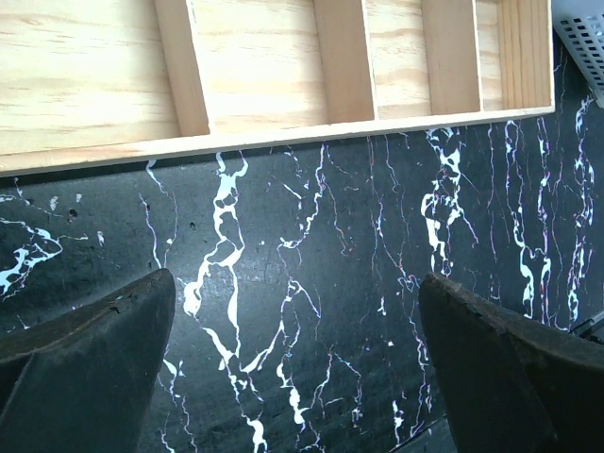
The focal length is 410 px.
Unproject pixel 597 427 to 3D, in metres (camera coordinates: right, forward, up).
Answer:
(0.044, 0.060, -0.030)

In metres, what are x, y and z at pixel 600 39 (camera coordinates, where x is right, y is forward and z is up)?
(0.304, 0.412, 0.191)

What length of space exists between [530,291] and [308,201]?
0.320 metres

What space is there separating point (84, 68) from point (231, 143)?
8.5cm

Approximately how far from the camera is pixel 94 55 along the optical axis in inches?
8.22

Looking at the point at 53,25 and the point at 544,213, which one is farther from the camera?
the point at 544,213

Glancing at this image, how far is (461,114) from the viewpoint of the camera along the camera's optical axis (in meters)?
0.296

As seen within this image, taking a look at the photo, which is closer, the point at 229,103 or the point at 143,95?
the point at 143,95

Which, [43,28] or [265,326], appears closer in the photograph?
[43,28]

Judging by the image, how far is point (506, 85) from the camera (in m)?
0.395

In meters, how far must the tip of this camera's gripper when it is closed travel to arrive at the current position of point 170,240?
0.118

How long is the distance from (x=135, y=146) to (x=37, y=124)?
0.197ft

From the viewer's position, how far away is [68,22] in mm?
202

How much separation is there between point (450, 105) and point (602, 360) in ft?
0.972

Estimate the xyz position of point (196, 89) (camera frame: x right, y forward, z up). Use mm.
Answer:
(-51, 200, 67)

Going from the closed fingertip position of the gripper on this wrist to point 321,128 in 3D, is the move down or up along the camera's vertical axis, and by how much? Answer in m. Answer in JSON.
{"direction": "up", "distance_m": 0.074}

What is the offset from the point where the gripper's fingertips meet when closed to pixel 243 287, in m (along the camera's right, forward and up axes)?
(-0.036, 0.118, -0.021)

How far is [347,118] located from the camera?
0.891 feet

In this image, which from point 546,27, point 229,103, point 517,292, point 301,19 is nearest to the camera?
point 229,103

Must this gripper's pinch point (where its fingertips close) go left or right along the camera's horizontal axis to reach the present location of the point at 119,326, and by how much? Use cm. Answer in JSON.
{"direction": "left", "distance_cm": 4.4}

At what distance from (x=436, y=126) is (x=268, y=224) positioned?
161 mm

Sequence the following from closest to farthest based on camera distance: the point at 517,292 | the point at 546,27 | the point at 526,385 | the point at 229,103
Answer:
the point at 526,385
the point at 229,103
the point at 546,27
the point at 517,292

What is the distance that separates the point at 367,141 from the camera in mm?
316

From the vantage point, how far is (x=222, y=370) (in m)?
0.262

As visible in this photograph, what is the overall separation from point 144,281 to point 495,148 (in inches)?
15.01

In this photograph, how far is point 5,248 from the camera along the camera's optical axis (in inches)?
7.75

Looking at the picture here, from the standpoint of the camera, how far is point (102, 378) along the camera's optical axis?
0.095 m
